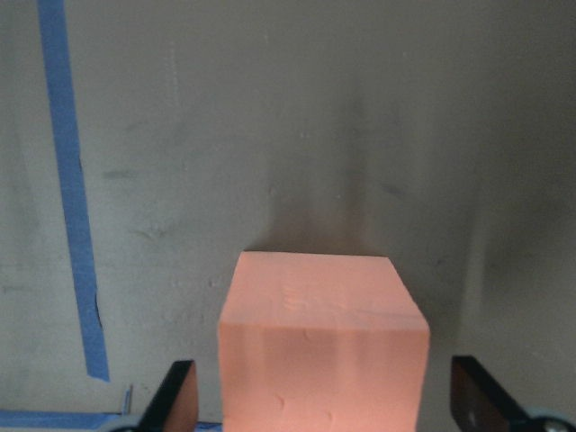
Q1. whats the distance to the block from the gripper fingers
Use a full sentence.
A1. The gap between the jaw tips and the block is about 4.8 centimeters.

